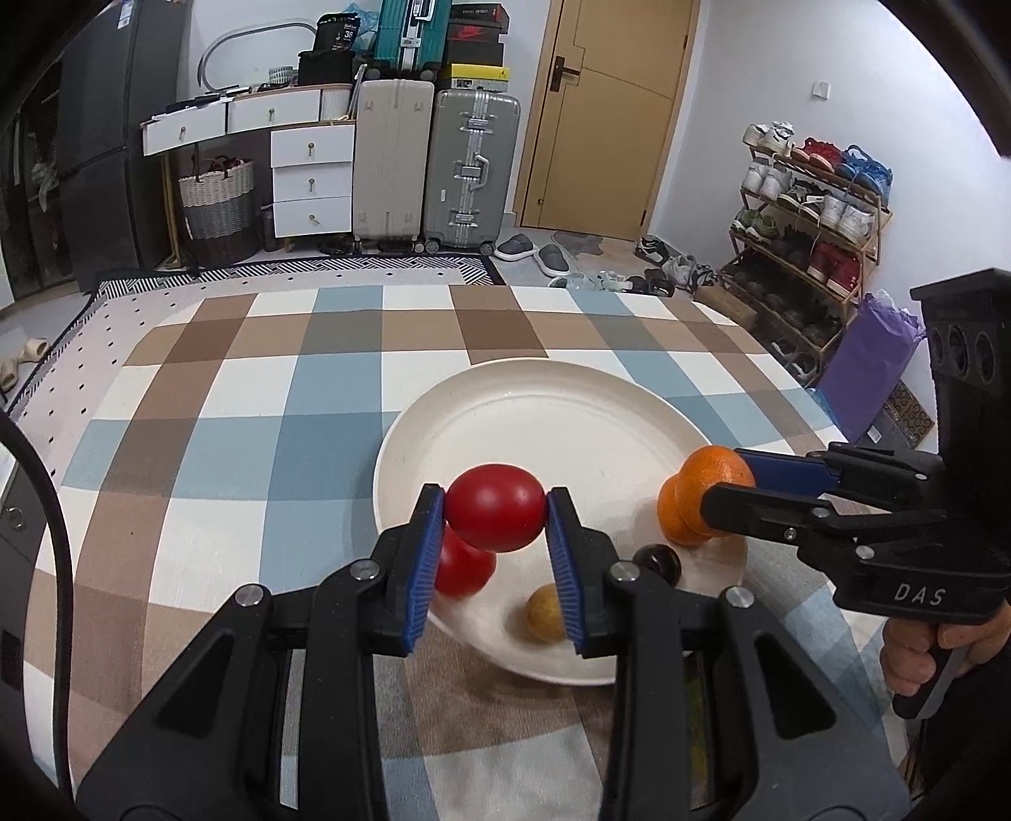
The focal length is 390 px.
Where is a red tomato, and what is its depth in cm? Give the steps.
Pixel: (496, 506)
Edge pixels: (495, 464), (495, 552)
Size in pixels = 552 - 464 = 88 px
True size ≈ 2.8 cm
Depth = focal length · true size / size in pixels = 390 · 2.8 / 88 = 12.4 cm
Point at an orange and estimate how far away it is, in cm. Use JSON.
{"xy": [671, 525], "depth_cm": 19.4}
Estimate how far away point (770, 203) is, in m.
1.262
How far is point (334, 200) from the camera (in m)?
1.493
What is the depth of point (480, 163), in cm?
148.1
